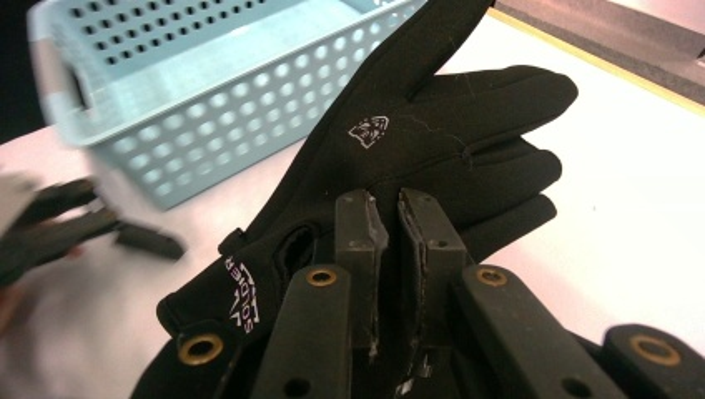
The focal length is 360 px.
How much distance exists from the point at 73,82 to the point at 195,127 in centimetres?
12.1

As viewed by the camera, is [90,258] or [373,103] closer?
[373,103]

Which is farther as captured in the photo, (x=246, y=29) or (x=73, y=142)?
(x=246, y=29)

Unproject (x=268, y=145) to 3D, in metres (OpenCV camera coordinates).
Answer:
(-0.063, -0.041, 0.275)

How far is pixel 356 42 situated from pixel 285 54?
5.4 cm

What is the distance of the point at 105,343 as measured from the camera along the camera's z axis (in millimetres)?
213

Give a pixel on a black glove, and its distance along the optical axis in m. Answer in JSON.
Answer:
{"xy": [414, 142], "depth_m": 0.107}

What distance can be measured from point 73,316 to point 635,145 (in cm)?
40.2

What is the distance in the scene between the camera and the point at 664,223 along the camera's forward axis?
0.229m

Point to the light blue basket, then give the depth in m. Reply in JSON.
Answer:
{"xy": [208, 73], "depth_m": 0.356}

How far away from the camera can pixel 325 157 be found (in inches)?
4.17

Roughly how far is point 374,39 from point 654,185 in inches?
8.58

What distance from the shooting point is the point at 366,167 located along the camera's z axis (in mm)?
104

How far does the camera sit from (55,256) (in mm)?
197

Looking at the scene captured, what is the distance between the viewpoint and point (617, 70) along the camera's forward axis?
311 mm

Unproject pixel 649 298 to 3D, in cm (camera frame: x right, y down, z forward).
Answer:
(17.0, 5.7, 20.4)

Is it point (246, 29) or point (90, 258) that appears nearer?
point (90, 258)

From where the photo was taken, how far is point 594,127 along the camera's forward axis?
27.8 centimetres

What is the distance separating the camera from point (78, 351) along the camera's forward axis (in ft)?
0.695
